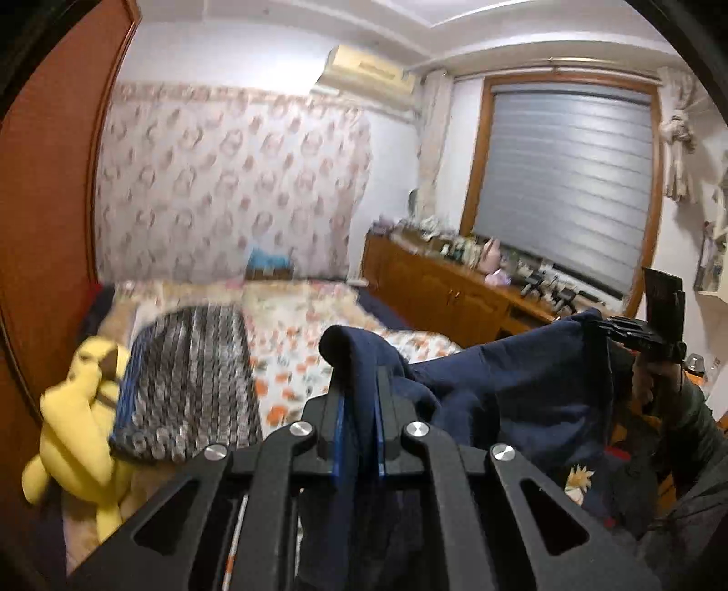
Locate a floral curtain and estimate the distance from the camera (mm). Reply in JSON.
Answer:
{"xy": [228, 182], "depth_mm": 1783}

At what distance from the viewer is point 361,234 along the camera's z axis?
8.388 feet

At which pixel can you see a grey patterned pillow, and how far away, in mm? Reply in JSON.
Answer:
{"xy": [191, 382], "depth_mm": 313}

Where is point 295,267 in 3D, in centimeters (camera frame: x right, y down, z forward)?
(-57.3, -29.1, 232.5)

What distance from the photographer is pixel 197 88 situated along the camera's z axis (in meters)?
1.31

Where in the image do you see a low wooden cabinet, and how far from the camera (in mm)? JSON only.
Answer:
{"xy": [437, 291], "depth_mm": 1869}

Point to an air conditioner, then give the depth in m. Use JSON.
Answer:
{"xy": [369, 73], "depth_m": 1.732}

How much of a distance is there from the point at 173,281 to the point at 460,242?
2.27m

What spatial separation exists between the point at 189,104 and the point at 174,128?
0.21m

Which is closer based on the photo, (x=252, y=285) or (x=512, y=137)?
(x=252, y=285)

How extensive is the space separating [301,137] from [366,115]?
2.117ft

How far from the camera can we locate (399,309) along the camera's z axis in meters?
2.24

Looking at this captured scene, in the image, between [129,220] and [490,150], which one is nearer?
[129,220]

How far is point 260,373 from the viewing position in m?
0.46

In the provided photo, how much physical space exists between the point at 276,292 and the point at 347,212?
1.18 meters

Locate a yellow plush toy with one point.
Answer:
(78,409)

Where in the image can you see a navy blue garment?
[514,382]

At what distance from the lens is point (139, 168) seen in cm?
134.9

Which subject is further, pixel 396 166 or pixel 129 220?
pixel 396 166

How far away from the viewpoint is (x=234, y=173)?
5.835ft

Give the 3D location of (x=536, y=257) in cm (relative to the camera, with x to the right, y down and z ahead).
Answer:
(122.5, -31.4, 167.7)

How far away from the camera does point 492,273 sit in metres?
1.62

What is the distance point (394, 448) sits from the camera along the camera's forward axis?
0.230 ft
